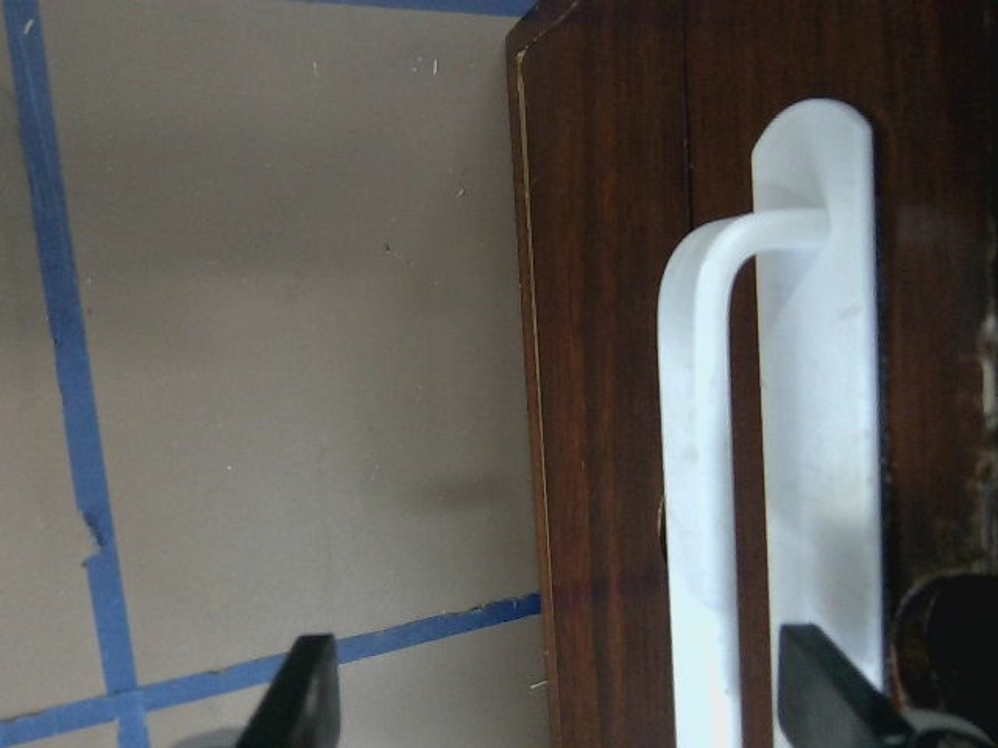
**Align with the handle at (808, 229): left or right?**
right

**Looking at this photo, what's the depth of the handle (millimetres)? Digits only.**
135

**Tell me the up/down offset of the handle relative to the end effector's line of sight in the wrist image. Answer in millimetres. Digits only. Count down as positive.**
-88

